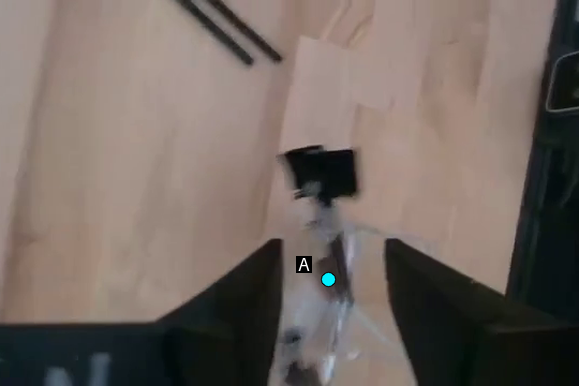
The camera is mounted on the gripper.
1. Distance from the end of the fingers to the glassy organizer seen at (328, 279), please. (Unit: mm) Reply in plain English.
From the end effector fingertips to the glassy organizer seen at (328, 279) it is 128 millimetres.
